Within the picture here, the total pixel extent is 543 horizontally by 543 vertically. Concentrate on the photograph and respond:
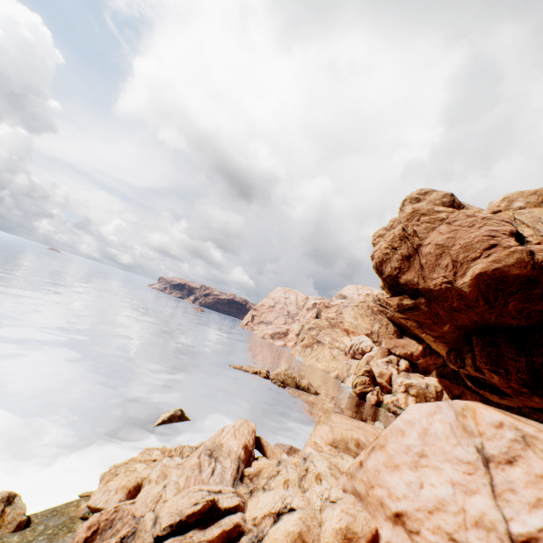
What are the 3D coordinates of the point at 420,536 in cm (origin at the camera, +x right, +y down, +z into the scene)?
(406, 723, 769)

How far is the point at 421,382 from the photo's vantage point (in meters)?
61.4

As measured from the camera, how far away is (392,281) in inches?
1607

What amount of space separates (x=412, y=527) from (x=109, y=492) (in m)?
12.1

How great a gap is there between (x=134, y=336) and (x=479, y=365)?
174 feet

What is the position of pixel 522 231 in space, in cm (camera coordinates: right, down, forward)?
(2791, -442, 3114)

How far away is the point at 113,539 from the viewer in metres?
9.70

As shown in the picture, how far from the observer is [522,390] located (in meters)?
33.5

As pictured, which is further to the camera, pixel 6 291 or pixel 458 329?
pixel 6 291

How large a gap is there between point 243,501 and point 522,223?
39822 mm

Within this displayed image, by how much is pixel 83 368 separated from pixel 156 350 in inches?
669

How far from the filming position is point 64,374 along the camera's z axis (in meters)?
26.8

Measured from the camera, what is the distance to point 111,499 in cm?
1213

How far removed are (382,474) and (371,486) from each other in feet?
1.65

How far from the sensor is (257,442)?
573 inches

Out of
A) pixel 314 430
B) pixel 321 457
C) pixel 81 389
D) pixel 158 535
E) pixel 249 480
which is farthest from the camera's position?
pixel 81 389

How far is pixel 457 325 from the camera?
3633cm

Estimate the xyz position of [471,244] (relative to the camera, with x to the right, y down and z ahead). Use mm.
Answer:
(22617, -3008, 31702)

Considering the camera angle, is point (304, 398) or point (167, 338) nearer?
point (304, 398)

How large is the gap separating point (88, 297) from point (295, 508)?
83.6 metres

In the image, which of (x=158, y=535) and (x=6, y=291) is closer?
(x=158, y=535)

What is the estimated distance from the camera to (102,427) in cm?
2053

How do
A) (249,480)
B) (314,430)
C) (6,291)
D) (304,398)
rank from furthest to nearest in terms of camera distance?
1. (6,291)
2. (304,398)
3. (314,430)
4. (249,480)
